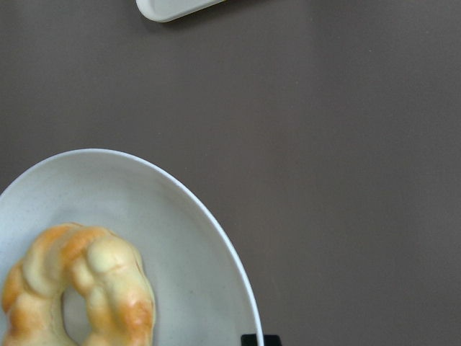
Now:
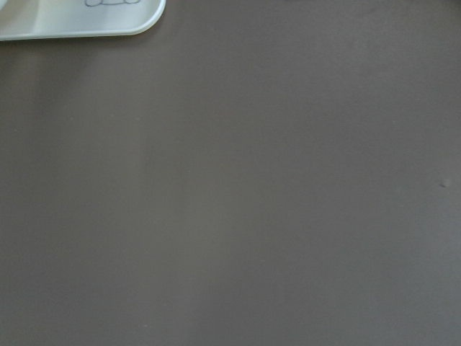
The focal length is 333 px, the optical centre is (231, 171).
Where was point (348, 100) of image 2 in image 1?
out of view
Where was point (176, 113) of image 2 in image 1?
out of view
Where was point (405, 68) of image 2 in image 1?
out of view
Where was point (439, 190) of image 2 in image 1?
out of view
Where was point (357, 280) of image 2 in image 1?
out of view
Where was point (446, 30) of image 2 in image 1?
out of view
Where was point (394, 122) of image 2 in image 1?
out of view
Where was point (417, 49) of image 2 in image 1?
out of view
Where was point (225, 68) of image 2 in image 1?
out of view
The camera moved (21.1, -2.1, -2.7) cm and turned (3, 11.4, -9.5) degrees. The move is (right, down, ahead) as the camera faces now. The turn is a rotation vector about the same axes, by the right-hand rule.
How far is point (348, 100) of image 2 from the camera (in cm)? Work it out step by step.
In image 1: out of view, so can't triangulate
Depth by eye ~ 27.7 cm
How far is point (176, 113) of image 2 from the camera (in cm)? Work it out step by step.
In image 1: out of view, so can't triangulate
Depth by eye ~ 29.9 cm
